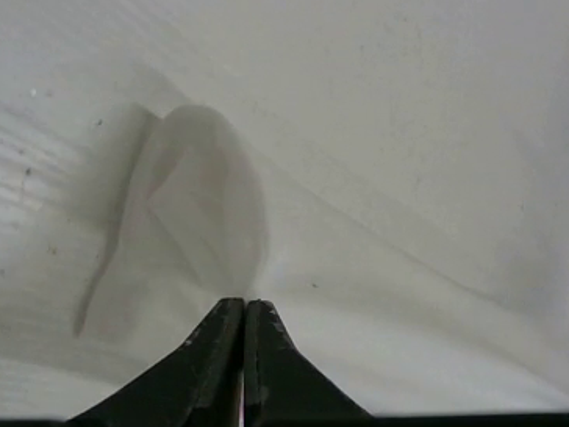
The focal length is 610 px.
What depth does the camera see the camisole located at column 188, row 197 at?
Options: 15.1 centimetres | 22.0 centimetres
22.0 centimetres
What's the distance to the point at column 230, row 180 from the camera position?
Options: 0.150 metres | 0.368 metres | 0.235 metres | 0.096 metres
0.235 metres
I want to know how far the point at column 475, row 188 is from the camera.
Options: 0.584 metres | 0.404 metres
0.404 metres
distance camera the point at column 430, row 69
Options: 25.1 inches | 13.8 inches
13.8 inches
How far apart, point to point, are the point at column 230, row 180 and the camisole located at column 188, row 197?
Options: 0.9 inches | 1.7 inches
0.9 inches
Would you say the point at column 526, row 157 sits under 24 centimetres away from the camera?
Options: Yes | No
No
